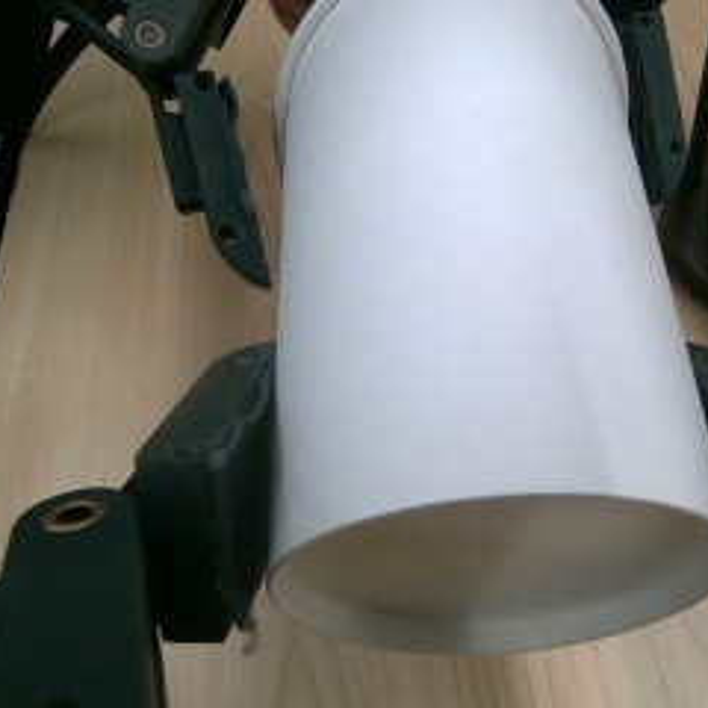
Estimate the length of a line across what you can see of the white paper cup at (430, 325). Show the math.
Real size ≈ 4.8 cm
Endpoints: (281, 325), (677, 325)
Size in the image = 677 - 281 = 396 px
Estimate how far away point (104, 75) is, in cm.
37.6
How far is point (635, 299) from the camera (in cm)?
7.3
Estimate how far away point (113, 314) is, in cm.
27.4
